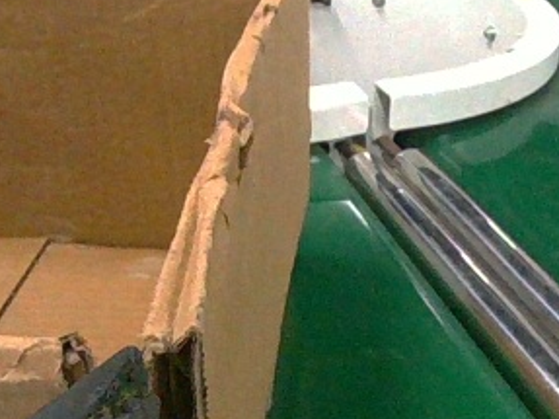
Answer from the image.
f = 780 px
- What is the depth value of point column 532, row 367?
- roughly 16.9 in
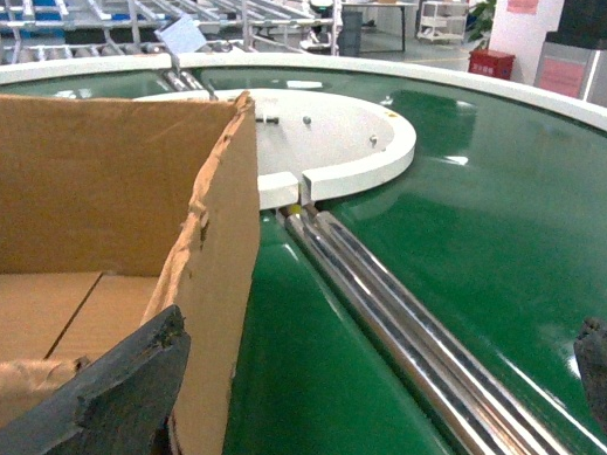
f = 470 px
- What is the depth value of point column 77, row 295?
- roughly 18.5 in
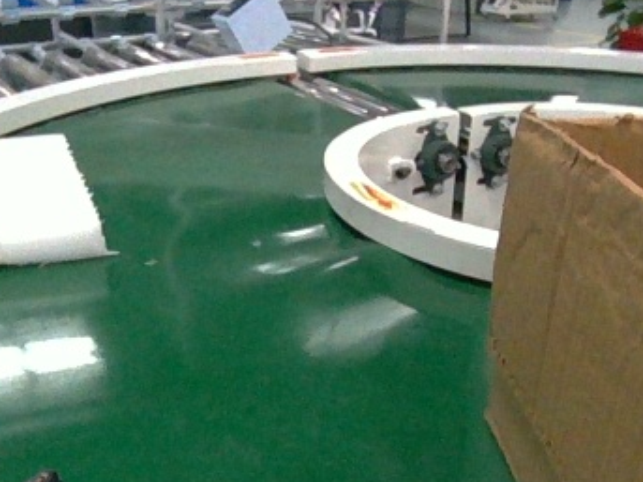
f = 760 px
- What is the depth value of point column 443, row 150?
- roughly 42.6 in
